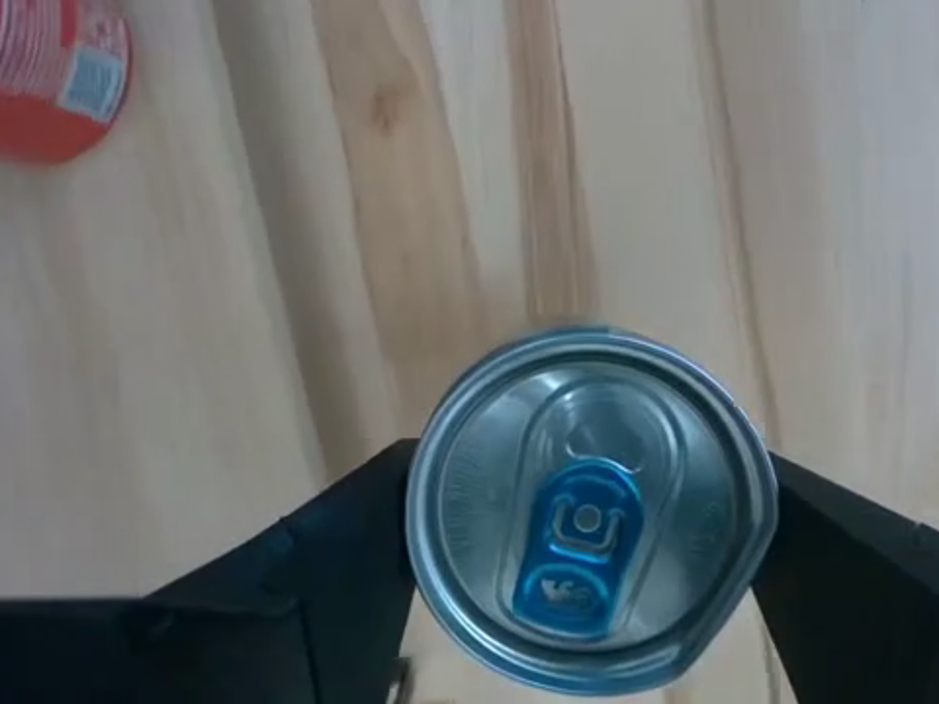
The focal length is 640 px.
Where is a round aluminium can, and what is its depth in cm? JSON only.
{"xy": [589, 495], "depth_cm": 8.7}
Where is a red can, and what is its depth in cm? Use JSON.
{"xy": [8, 67], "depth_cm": 14.2}
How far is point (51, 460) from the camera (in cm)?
20.7
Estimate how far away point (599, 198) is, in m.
0.23
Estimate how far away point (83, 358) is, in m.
0.20
